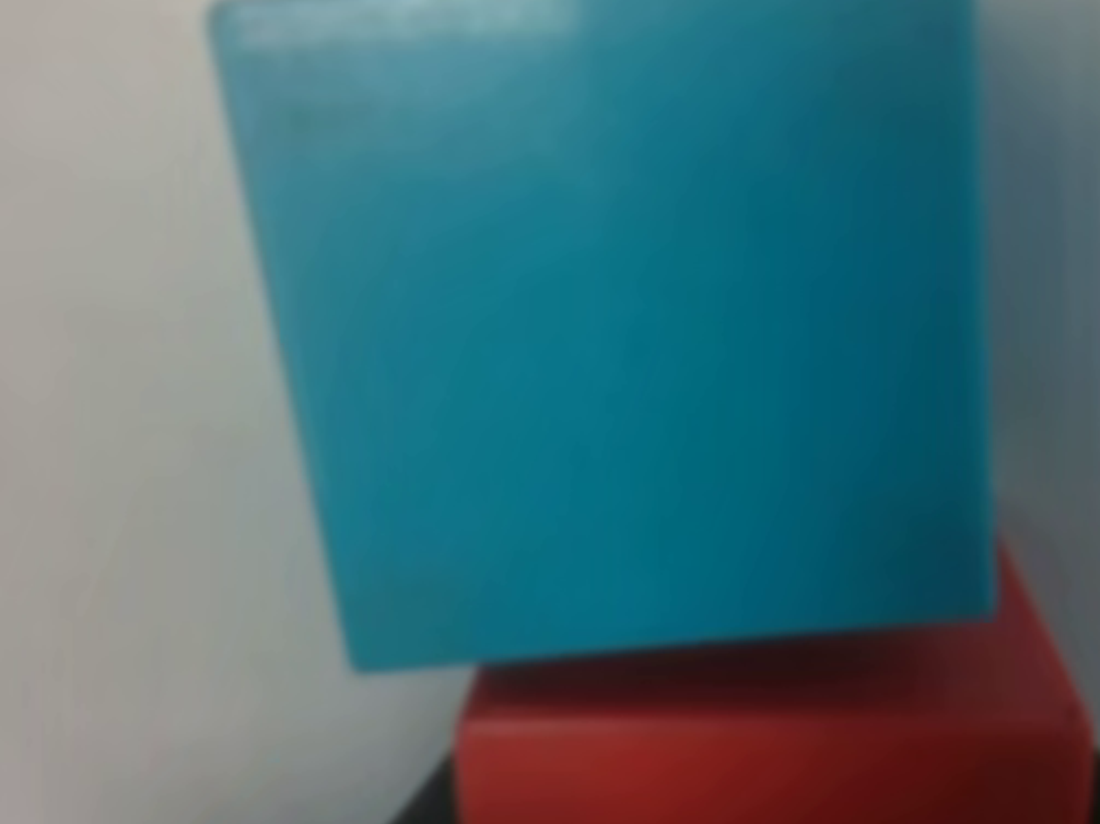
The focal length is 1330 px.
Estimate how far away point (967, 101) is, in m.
0.075
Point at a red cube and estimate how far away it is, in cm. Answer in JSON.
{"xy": [770, 798], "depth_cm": 9.6}
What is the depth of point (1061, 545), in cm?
12.6
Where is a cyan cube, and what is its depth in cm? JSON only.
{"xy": [624, 296], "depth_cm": 7.9}
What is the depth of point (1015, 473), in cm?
12.3
